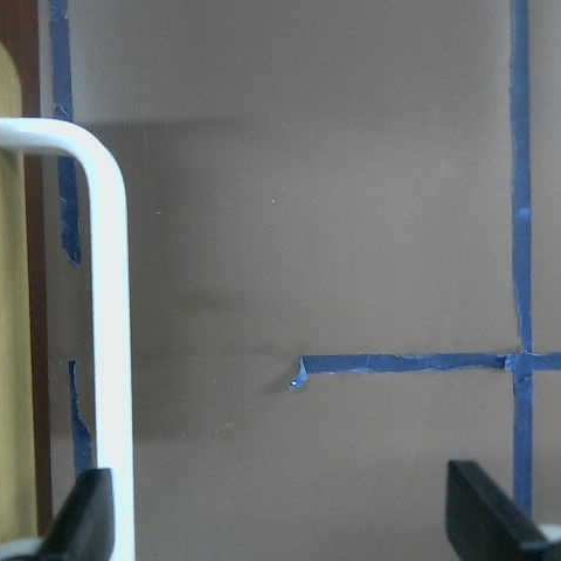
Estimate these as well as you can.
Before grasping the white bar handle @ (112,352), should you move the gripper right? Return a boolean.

false

